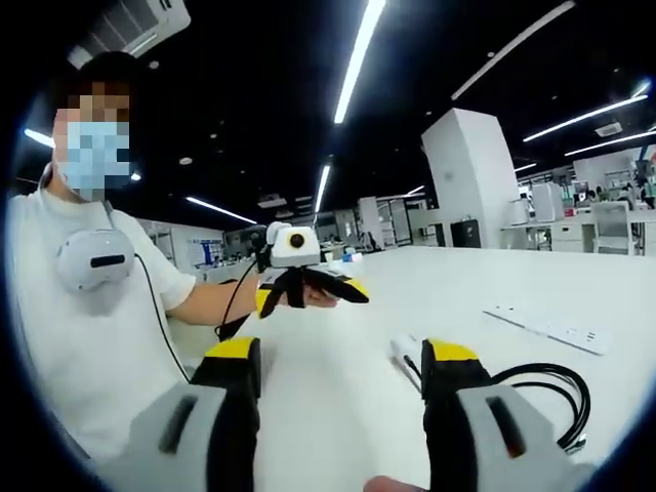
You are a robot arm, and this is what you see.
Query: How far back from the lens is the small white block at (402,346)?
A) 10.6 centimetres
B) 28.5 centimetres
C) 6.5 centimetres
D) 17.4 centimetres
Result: B) 28.5 centimetres
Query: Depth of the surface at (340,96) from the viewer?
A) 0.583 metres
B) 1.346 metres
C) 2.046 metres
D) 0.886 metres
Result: C) 2.046 metres
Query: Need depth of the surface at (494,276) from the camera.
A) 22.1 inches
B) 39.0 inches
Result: A) 22.1 inches
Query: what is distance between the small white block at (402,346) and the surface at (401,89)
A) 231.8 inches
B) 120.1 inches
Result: B) 120.1 inches
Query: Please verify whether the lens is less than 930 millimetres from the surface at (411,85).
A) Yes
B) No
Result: B) No
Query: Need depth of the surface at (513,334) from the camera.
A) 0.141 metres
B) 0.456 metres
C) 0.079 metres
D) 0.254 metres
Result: D) 0.254 metres
